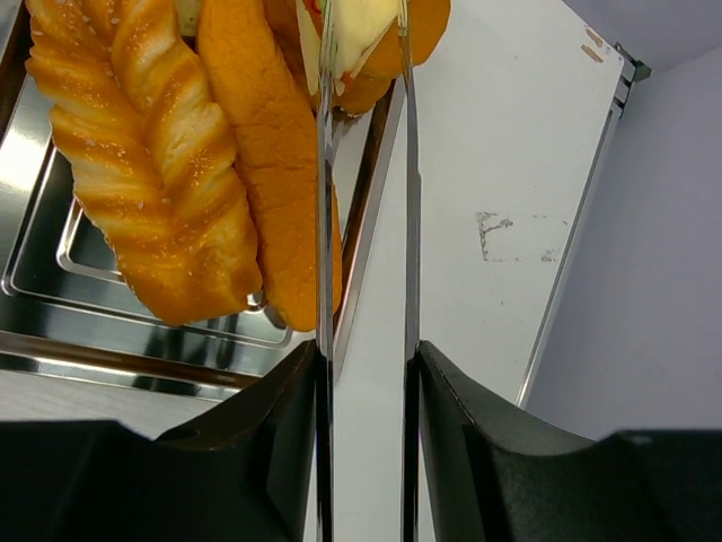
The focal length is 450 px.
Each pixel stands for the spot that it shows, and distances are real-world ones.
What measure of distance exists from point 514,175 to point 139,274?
32.7 cm

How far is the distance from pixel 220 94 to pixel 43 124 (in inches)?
4.30

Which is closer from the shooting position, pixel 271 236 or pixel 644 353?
pixel 271 236

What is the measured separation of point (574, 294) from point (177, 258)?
39.1 centimetres

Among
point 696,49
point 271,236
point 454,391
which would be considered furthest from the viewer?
point 696,49

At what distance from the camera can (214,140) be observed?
250 mm

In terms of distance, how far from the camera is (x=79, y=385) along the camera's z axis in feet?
0.893

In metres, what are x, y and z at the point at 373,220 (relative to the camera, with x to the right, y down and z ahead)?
(0.003, -0.045, 0.351)

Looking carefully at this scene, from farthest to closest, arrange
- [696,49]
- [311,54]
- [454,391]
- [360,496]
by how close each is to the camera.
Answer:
[696,49], [360,496], [311,54], [454,391]

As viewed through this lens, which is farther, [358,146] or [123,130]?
[358,146]

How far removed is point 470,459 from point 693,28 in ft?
1.861

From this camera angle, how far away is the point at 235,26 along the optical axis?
0.877ft

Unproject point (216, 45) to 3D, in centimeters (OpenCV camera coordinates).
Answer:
(-9.4, -14.2, 26.8)

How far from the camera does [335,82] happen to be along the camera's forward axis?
0.223 m

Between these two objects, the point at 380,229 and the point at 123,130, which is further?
the point at 380,229

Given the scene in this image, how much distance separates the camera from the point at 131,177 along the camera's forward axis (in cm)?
25.0

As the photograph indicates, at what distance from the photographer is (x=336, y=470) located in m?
0.337

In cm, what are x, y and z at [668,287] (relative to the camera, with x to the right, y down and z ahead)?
(26.5, 0.8, 39.1)

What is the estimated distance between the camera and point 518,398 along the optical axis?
40.9 cm

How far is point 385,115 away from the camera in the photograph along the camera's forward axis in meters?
0.356

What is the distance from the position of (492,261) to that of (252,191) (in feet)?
0.734

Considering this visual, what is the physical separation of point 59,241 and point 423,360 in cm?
25.7

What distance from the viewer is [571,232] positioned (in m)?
0.445
